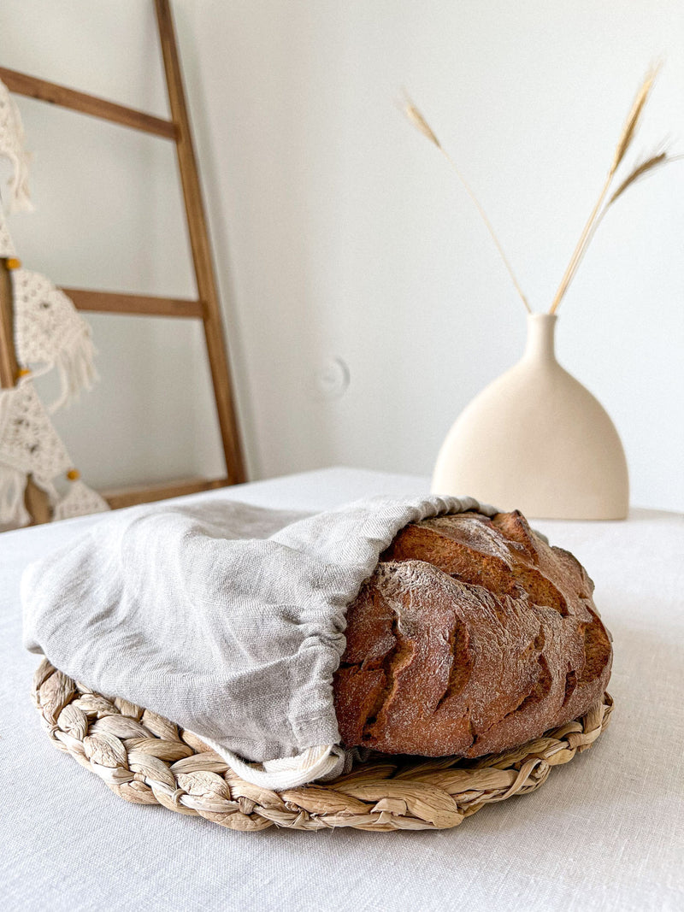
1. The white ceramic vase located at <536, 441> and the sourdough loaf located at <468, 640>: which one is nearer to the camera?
The sourdough loaf is the nearer one.
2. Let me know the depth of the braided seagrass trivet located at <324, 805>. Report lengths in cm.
That's 51.4 cm.
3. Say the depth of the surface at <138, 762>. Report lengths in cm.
Estimated at 54.3 cm.
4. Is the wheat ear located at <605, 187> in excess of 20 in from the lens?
Yes.
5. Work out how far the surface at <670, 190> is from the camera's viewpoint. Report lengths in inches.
Depth: 58.2 in.
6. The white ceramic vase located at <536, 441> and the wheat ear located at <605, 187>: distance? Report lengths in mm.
254 mm or so.
